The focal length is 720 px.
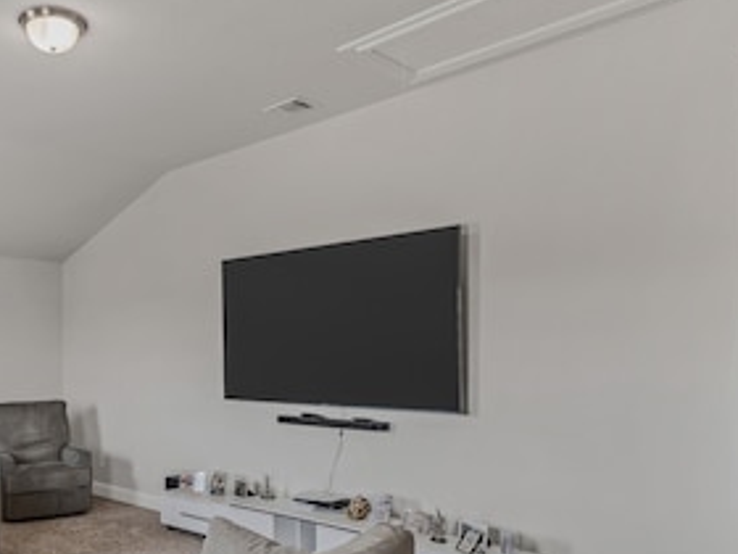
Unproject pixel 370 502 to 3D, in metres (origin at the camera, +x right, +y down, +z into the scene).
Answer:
(-0.01, 1.32, 4.23)

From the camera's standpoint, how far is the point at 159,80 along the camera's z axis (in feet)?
12.5

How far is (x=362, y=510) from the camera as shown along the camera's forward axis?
4.13 metres

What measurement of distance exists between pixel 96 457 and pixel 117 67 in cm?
377

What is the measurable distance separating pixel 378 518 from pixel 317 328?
1201 mm

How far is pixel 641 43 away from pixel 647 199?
69 centimetres

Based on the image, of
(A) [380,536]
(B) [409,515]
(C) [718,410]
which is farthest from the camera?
(B) [409,515]

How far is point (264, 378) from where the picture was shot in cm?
481

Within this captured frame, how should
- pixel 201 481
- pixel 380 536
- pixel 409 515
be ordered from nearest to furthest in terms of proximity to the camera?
1. pixel 380 536
2. pixel 409 515
3. pixel 201 481

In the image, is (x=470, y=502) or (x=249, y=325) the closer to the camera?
(x=470, y=502)

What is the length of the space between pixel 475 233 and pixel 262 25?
1591mm

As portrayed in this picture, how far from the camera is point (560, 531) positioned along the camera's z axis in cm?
374

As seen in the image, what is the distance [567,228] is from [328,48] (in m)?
1.45

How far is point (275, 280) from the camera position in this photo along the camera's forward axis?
4.79 m

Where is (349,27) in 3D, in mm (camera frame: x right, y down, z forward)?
(-127, -1104, 3427)

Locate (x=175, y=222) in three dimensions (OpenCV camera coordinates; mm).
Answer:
(-1531, -431, 5529)

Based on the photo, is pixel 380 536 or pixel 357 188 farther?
pixel 357 188

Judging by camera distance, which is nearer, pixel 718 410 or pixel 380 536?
pixel 380 536

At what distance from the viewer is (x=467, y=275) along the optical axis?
4.14 metres

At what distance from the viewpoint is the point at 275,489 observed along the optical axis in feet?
15.7

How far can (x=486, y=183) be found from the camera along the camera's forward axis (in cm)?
412

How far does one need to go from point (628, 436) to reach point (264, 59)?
2476 millimetres

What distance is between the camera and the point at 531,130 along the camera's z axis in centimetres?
400
